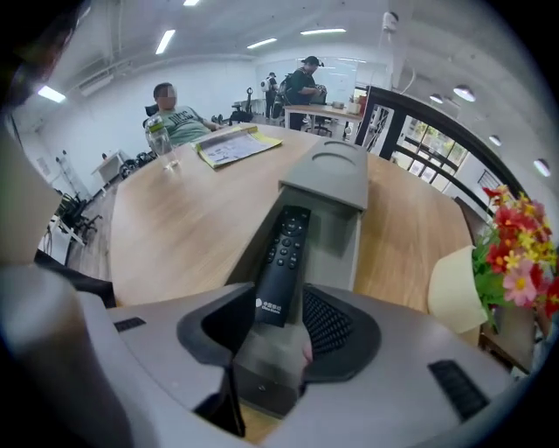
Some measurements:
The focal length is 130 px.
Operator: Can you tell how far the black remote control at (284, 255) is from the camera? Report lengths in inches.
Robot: 5.7in
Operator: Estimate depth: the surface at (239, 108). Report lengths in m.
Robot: 2.724m
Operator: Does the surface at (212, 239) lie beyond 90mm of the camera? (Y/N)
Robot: Y
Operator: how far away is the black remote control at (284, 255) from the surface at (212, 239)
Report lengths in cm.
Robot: 12.2cm
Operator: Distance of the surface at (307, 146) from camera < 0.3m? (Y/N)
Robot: N
